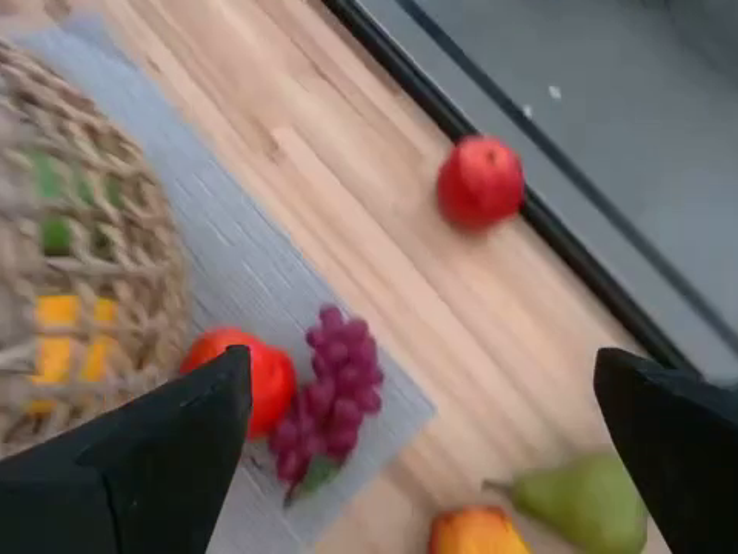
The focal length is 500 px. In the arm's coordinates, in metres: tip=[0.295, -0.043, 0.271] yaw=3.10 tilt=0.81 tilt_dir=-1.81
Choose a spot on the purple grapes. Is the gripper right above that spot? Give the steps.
Purple grapes: pixel (329, 402)
Spot straight below the gripper: (327, 461)
Error right in the image ≈ 0.000 m
Error up in the image ≈ 0.039 m
Image right, in the arm's axes = (cos(yaw), sin(yaw)) = (cos(3.10), sin(3.10)) = (-0.999, 0.042)
Image up, in the arm's axes = (-sin(yaw), cos(yaw)) = (-0.042, -0.999)
Move = error right · image right + error up · image up = 0.000 · (-0.999, 0.042) + 0.039 · (-0.042, -0.999) = (-0.002, -0.039) m
Target = tip + move = (0.295, -0.043) + (-0.002, -0.039) = (0.293, -0.082) m
Distance to move = √((-0.002)² + (-0.039)²) = 0.039 m
Lined up (within 0.02 m)? 0.039 ≥ 0.02, so no
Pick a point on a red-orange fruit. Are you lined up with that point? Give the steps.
Red-orange fruit: pixel (269, 385)
Spot straight below the gripper: (327, 461)
Error right in the image ≈ -0.040 m
Error up in the image ≈ 0.044 m
Image right, in the arm's axes = (cos(yaw), sin(yaw)) = (cos(3.10), sin(3.10)) = (-0.999, 0.042)
Image up, in the arm's axes = (-sin(yaw), cos(yaw)) = (-0.042, -0.999)
Move = error right · image right + error up · image up = -0.040 · (-0.999, 0.042) + 0.044 · (-0.042, -0.999) = (0.038, -0.046) m
Target = tip + move = (0.295, -0.043) + (0.038, -0.046) = (0.333, -0.089) m
Distance to move = √(0.038² + (-0.046)²) = 0.060 m
Lined up (within 0.02 m)? 0.060 ≥ 0.02, so no
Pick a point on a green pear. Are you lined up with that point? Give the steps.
Green pear: pixel (581, 500)
Spot straight below the gripper: (327, 461)
Error right in the image ≈ 0.176 m
Error up in the image ≈ -0.022 m
Image right, in the arm's axes = (cos(yaw), sin(yaw)) = (cos(3.10), sin(3.10)) = (-0.999, 0.042)
Image up, in the arm's axes = (-sin(yaw), cos(yaw)) = (-0.042, -0.999)
Move = error right · image right + error up · image up = 0.176 · (-0.999, 0.042) + (-0.022) · (-0.042, -0.999) = (-0.175, 0.029) m
Target = tip + move = (0.295, -0.043) + (-0.175, 0.029) = (0.120, -0.014) m
Distance to move = √((-0.175)² + 0.029²) = 0.177 m
Lined up (within 0.02 m)? 0.177 ≥ 0.02, so no
